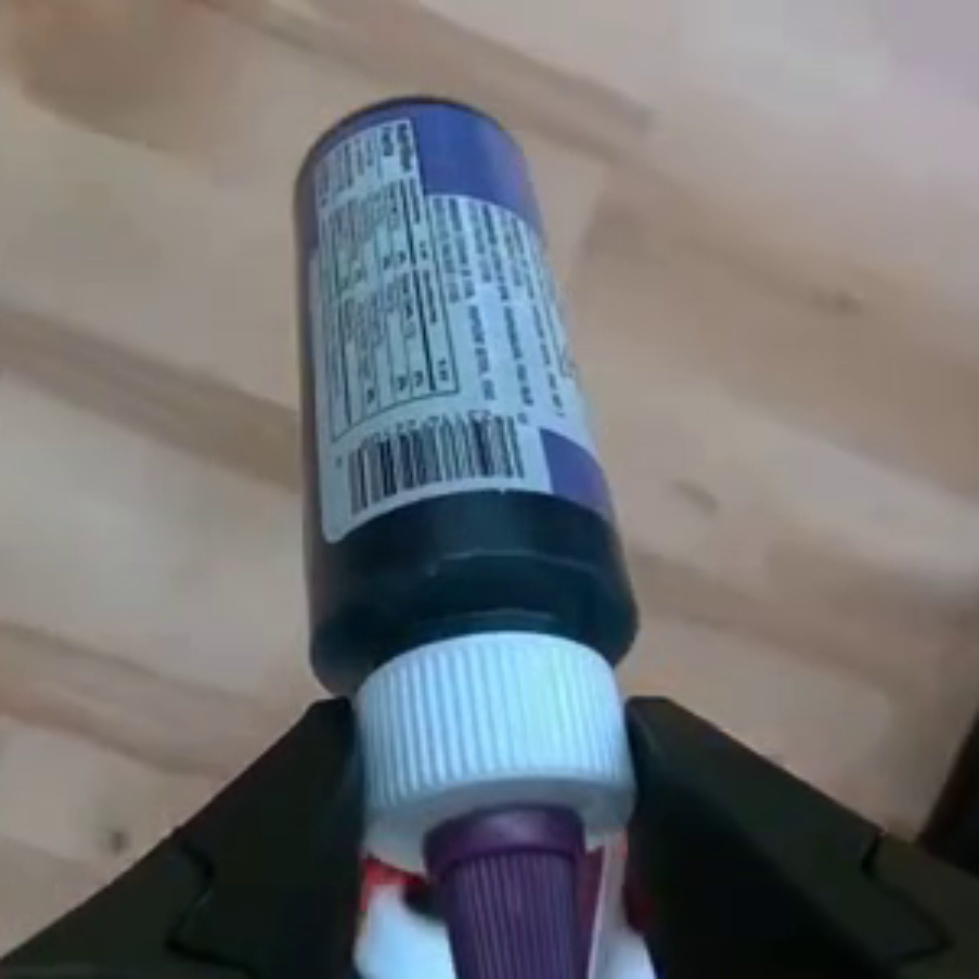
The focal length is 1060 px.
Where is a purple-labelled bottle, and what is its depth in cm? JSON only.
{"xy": [473, 606], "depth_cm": 9.9}
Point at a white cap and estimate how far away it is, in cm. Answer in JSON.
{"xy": [401, 944], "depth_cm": 22.1}
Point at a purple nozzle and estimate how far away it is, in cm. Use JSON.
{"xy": [502, 850], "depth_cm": 9.3}
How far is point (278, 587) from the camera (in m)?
0.270
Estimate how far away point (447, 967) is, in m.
0.219
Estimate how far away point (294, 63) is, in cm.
25.1
